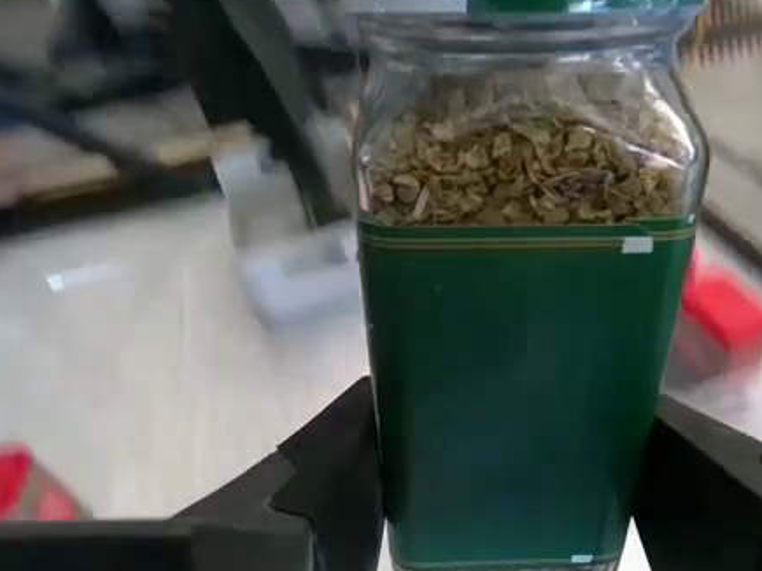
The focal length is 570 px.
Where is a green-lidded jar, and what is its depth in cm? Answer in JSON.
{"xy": [531, 148], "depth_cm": 6.8}
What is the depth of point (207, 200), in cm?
70.0
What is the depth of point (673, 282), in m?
0.076
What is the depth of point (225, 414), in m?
0.449
